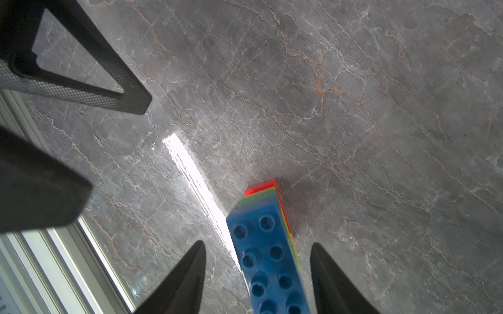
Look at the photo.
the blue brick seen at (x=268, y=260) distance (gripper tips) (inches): 0.4
